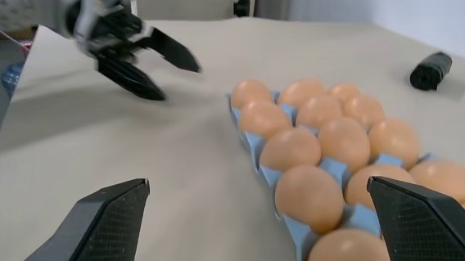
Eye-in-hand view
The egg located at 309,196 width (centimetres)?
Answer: About 4.5 centimetres.
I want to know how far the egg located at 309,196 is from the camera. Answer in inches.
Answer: Looks like 7.9 inches.
